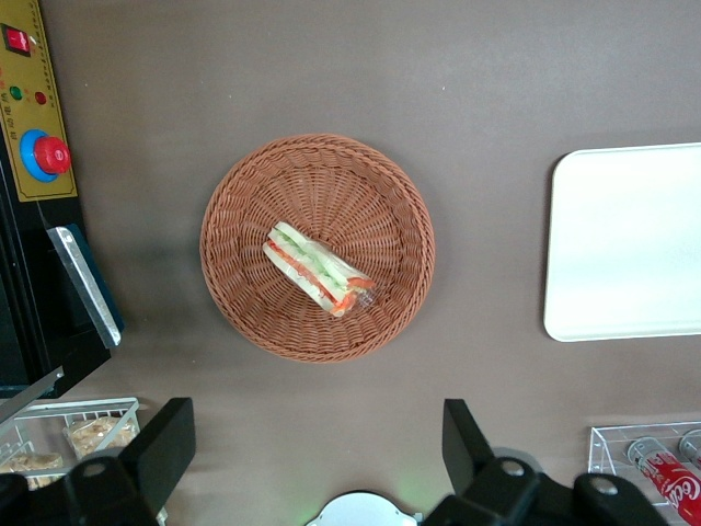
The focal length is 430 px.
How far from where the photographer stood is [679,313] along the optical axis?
23.59 inches

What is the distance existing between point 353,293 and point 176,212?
0.28m

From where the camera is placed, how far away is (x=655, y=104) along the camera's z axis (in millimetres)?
527

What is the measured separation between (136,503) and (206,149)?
0.53m

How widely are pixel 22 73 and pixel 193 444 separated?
0.52 meters

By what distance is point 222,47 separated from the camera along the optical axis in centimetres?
51.8

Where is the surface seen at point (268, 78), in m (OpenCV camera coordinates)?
(-0.105, -0.237, 0.526)

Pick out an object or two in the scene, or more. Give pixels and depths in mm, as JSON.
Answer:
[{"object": "basket", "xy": [360, 192], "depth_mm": 546}, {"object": "sandwich", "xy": [318, 269], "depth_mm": 490}]

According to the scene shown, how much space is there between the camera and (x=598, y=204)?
55.8cm

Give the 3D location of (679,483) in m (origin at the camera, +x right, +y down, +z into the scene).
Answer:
(0.450, 0.297, 0.585)

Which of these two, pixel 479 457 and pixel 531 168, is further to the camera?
pixel 531 168

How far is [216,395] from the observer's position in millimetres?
649

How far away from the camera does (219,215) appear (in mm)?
526

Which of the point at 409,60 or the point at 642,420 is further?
the point at 642,420

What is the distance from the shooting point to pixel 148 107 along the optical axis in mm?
538

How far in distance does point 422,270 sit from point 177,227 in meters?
0.33

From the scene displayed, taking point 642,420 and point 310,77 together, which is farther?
point 642,420

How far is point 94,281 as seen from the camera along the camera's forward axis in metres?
0.50
